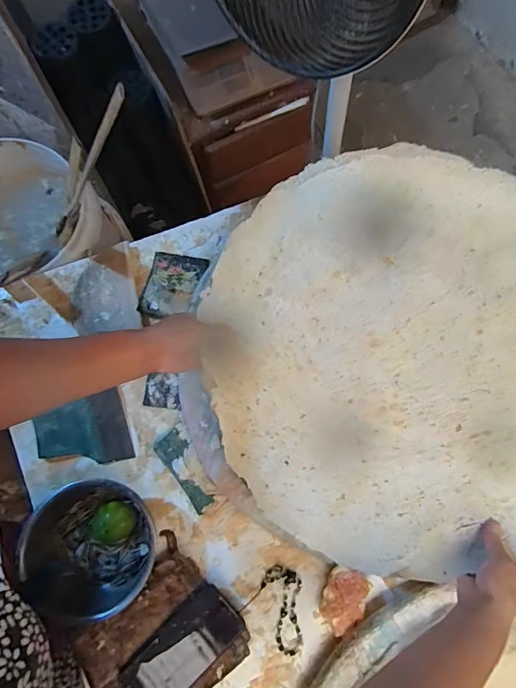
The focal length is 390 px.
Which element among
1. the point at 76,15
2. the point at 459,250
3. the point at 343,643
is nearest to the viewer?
the point at 343,643

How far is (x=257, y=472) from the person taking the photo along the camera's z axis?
523 millimetres

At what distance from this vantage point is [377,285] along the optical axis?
1.900 feet

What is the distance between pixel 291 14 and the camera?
19.39 inches

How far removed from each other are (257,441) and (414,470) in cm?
21.7

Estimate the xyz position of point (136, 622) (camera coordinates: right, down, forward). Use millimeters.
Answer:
(-154, 374, 545)

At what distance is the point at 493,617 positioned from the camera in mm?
371

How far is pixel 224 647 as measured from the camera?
1.727 feet

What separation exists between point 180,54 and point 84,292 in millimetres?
636

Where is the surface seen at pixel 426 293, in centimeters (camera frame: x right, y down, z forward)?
(26.1, -7.5, 56.9)

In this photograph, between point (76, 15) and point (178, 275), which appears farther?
point (76, 15)

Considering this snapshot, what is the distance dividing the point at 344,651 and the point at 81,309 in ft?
2.053

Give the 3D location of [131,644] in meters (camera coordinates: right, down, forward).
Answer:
(-0.159, 0.398, 0.539)

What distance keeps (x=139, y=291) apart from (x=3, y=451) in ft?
2.458

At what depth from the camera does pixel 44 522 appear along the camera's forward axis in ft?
1.885

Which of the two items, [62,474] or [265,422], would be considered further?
[62,474]

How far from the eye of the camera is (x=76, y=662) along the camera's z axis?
0.538 m

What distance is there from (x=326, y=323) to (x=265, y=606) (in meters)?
0.406

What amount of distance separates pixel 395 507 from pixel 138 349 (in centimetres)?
37.7

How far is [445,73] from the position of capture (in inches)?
58.86

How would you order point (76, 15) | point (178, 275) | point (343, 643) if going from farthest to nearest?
point (76, 15) → point (178, 275) → point (343, 643)

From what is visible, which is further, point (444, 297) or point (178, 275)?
point (178, 275)

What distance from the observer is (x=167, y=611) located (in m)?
0.548
